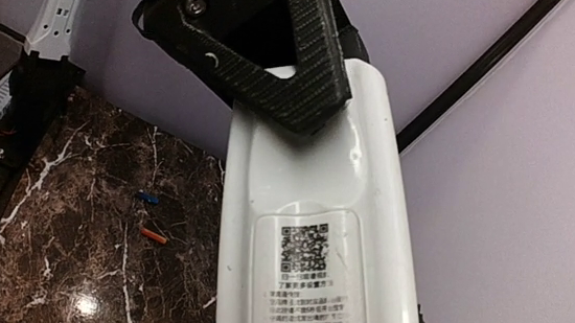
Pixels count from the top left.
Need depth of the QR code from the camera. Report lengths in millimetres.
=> 78 mm.
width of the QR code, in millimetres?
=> 10 mm.
